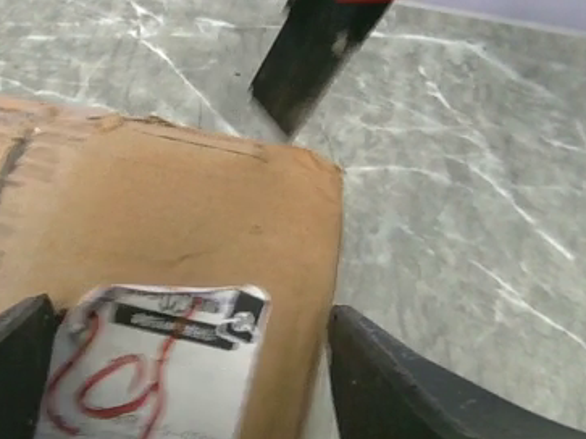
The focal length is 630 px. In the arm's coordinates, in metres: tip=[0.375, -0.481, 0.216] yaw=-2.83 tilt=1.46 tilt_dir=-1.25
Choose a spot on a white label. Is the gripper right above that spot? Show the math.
White label: pixel (152, 363)
Spot straight below the gripper: (188, 322)
Gap right in the image: about -0.008 m
Gap up in the image: about -0.010 m
Image right, in the arm's axes = (cos(yaw), sin(yaw)) = (cos(-2.83), sin(-2.83)) = (-0.952, -0.307)
Image up, in the arm's axes = (-sin(yaw), cos(yaw)) = (0.307, -0.952)
Move = gap right * image right + gap up * image up = -0.008 * (-0.952, -0.307) + (-0.010) * (0.307, -0.952) = (0.005, 0.012) m
Target = tip + move = (0.375, -0.481) + (0.005, 0.012) = (0.380, -0.469) m
Distance to move = sqrt(0.005^2 + 0.012^2) = 0.013 m
Lined up (within 0.02 m)? 0.013 < 0.02, so yes
